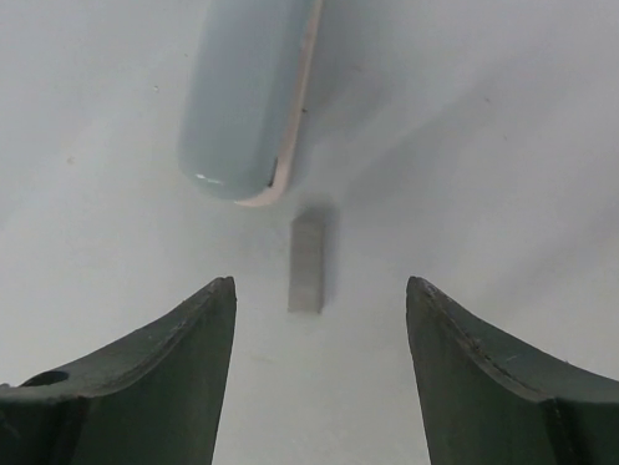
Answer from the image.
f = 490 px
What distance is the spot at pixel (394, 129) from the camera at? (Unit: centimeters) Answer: about 19.0 centimeters
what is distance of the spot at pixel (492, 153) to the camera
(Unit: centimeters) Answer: about 18.6 centimeters
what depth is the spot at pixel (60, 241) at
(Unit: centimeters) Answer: about 20.6 centimeters
